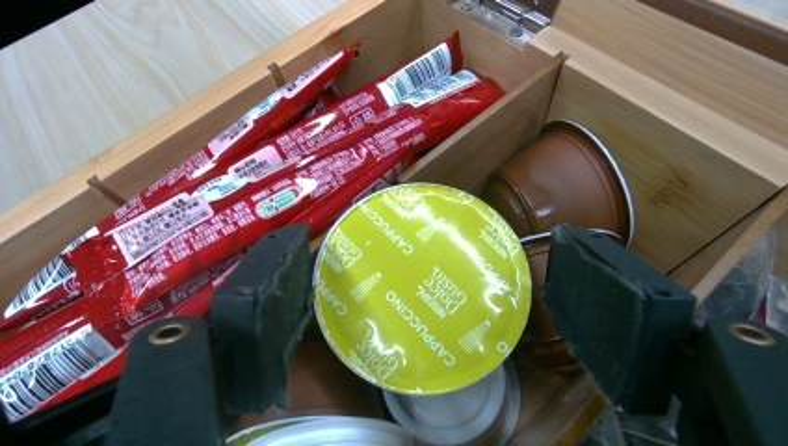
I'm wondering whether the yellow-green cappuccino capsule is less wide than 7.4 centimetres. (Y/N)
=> Y
